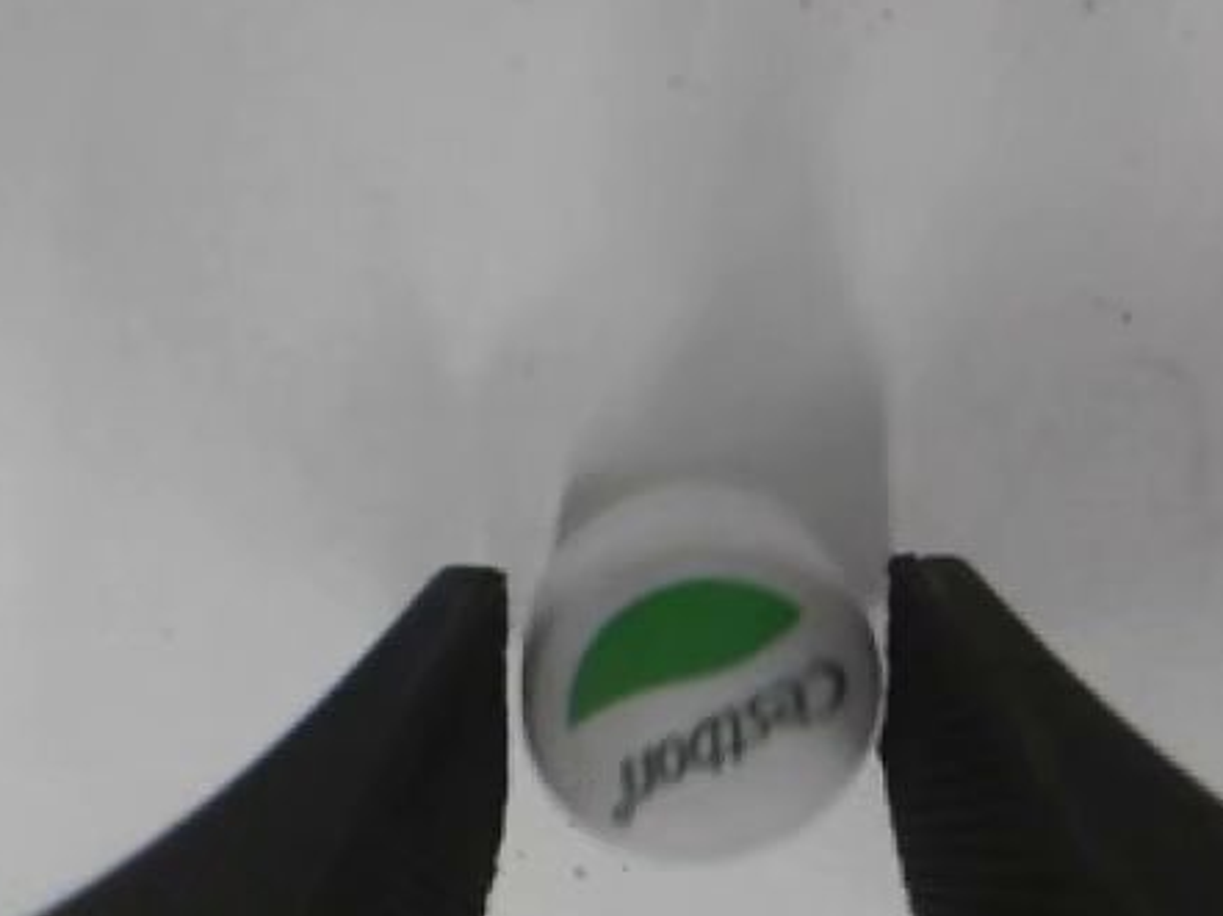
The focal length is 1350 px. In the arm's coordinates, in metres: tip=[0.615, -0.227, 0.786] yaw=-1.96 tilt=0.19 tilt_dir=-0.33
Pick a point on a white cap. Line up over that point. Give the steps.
White cap: pixel (704, 709)
Where the gripper would land: (704, 663)
Error right in the image ≈ 0.000 m
Error up in the image ≈ 0.001 m
Image right, in the arm's axes = (cos(yaw), sin(yaw)) = (cos(-1.96), sin(-1.96)) = (-0.379, -0.925)
Image up, in the arm's axes = (-sin(yaw), cos(yaw)) = (0.925, -0.379)
Move = error right × image right + error up × image up = 0.000 × (-0.379, -0.925) + 0.001 × (0.925, -0.379) = (0.001, 0.000) m
Goal = tip + move = (0.615, -0.227) + (0.001, 0.000) = (0.616, -0.227) m
Length of the move = √(0.001² + 0.000²) = 0.001 m
Already lined up (within 0.02 m)? 0.001 < 0.02, so yes
